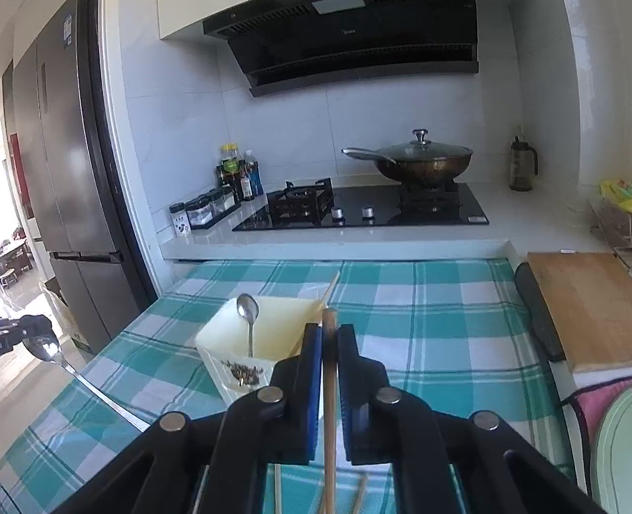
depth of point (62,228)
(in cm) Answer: 108.7 centimeters.
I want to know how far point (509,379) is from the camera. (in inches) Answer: 14.6 inches.
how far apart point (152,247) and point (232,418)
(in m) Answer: 1.015 meters.
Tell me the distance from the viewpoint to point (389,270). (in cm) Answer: 71.5 centimeters.
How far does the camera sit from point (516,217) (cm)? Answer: 73.8 centimeters.
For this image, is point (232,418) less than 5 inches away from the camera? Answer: Yes.
